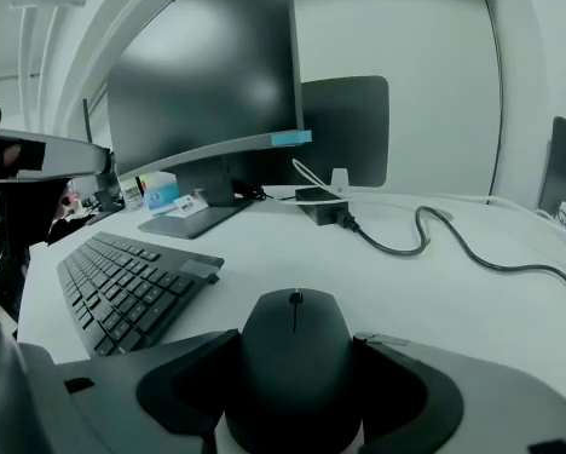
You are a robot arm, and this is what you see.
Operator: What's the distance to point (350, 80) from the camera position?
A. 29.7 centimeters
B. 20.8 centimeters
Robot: A.
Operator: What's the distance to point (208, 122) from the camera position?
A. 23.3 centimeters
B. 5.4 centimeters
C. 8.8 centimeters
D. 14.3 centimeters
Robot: A.
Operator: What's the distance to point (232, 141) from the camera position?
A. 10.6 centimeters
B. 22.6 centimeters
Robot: B.
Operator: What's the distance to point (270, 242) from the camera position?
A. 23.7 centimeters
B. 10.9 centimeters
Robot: A.
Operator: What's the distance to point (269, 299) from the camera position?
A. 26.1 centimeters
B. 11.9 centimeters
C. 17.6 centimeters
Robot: B.
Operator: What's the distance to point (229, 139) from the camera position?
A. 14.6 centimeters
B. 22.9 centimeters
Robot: B.
